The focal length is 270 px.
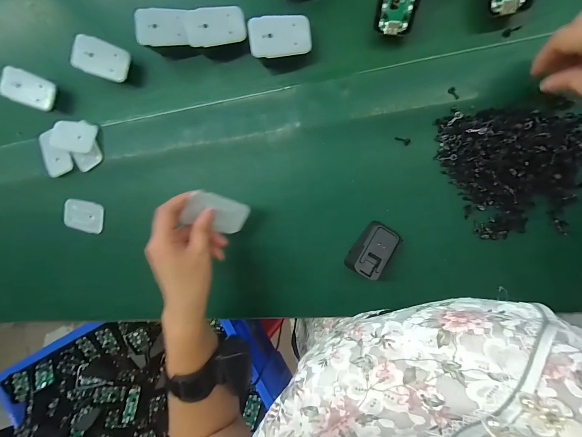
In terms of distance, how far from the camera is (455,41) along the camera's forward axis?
0.304m

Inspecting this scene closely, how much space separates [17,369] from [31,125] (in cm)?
70.9

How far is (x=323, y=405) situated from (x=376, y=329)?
7.2 centimetres

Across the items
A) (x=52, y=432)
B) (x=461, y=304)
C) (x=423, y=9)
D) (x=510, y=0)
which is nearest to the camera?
(x=461, y=304)

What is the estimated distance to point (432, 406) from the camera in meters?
0.175

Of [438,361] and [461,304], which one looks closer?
[438,361]

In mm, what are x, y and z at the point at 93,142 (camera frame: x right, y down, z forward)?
(-281, -107, 383)

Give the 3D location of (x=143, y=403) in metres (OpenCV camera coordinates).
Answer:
(-0.300, 0.375, 0.547)

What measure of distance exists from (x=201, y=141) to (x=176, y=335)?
0.779ft

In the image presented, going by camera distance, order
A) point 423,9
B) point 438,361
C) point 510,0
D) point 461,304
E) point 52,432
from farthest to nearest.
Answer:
point 52,432, point 423,9, point 510,0, point 461,304, point 438,361

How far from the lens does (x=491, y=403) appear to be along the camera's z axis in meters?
0.164

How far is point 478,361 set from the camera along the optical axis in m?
0.178

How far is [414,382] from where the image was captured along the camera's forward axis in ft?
0.610

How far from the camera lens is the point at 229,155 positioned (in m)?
0.356

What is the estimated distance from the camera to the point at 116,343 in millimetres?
555

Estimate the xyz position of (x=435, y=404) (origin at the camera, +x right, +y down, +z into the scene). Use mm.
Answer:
(95, 121, 176)

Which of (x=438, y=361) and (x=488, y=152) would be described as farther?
(x=488, y=152)

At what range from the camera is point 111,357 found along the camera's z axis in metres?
0.557

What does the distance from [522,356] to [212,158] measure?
1.163ft

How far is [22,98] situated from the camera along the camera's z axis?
36.8 centimetres

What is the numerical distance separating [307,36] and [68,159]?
0.373m

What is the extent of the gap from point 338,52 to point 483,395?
13.97 inches

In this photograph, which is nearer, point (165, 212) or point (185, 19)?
point (165, 212)
